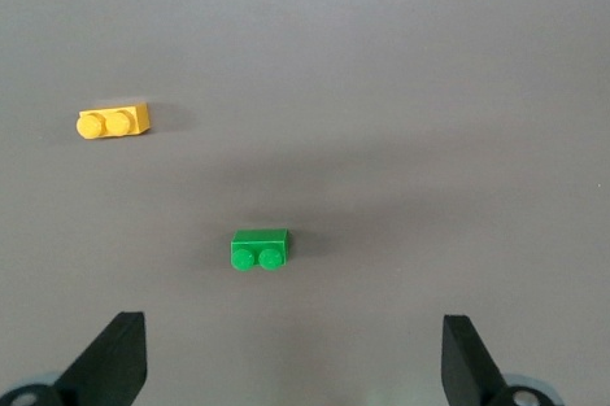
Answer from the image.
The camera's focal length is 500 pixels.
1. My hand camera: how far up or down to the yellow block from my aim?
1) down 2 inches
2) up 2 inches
2) up 2 inches
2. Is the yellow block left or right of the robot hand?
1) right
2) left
2) left
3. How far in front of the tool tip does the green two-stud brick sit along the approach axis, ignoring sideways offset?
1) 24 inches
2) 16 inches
2) 16 inches
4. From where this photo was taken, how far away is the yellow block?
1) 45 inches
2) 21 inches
2) 21 inches
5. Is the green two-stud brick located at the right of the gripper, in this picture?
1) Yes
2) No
2) No
